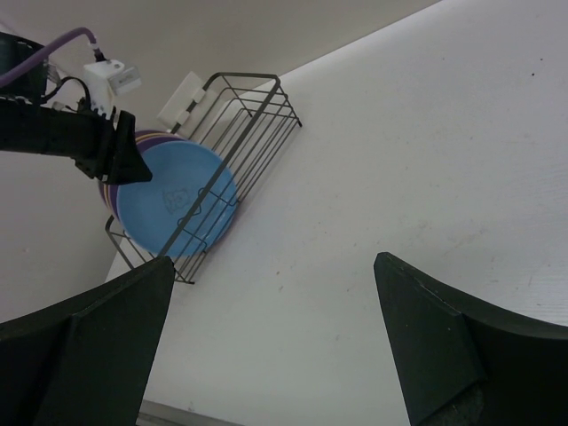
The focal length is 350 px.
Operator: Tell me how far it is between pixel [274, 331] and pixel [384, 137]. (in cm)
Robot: About 32.7 centimeters.
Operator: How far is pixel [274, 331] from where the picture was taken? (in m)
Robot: About 0.483 meters.
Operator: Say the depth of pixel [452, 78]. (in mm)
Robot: About 508 millimeters.
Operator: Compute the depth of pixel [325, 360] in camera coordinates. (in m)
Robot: About 0.420 meters.
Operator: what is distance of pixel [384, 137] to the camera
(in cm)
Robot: About 53.0 centimeters.
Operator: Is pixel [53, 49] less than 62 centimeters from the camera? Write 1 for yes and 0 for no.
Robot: 1
